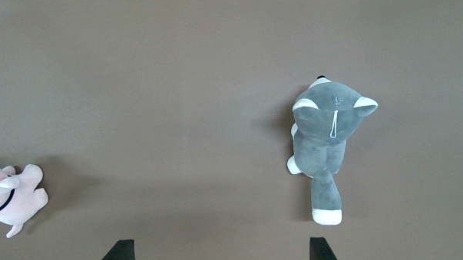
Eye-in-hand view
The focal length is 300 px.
[INFO] Image vertical correction to aim the gripper at the husky plush at 329,110: up
[INFO] lateral correction for the husky plush at 329,110: right
[INFO] the husky plush at 329,110 approach-axis distance ahead of gripper: 33.2 cm
